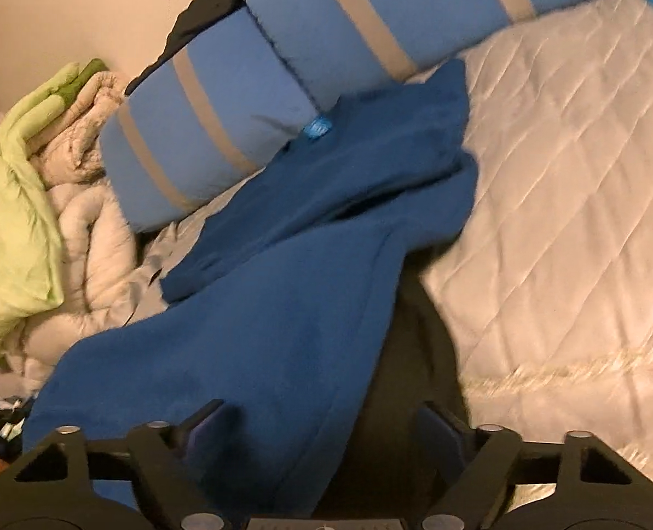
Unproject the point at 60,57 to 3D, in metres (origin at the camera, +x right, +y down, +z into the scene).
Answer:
(-0.903, -0.744, 1.051)

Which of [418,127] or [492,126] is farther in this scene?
[418,127]

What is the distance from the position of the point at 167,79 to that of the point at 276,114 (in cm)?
26.4

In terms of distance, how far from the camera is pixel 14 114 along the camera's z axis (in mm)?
777

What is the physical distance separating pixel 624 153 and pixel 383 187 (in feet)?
0.699

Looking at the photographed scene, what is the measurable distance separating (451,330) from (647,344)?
0.124 m

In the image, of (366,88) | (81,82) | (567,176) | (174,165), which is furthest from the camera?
(81,82)

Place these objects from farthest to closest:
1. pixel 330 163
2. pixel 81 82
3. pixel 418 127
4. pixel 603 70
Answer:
pixel 81 82, pixel 330 163, pixel 418 127, pixel 603 70

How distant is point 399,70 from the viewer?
0.573 m

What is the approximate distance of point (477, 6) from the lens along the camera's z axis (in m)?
0.456

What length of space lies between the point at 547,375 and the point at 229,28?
75.4 centimetres

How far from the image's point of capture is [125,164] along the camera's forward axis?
0.857 meters

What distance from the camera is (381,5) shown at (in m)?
0.512

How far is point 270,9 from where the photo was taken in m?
0.590

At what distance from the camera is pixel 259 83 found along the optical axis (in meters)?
0.678

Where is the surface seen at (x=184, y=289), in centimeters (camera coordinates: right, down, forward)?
(-19.7, 3.2, 54.4)

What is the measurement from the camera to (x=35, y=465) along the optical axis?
0.062m

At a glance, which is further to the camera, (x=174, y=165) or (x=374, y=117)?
(x=174, y=165)

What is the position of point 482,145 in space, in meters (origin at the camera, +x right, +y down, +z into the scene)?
(0.139, -0.111, 0.339)

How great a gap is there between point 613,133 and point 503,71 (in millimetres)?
210

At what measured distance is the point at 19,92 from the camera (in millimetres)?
1176

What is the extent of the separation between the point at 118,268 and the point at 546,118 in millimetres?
883

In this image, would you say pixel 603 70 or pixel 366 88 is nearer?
pixel 603 70
